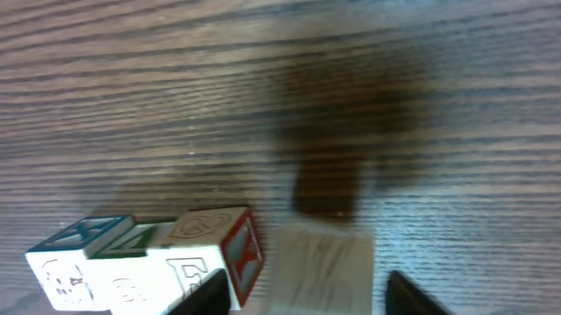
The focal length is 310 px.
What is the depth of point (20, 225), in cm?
16.5
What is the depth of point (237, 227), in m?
0.121
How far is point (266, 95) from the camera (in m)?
0.115
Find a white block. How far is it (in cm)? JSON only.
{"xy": [56, 258], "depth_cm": 12.3}
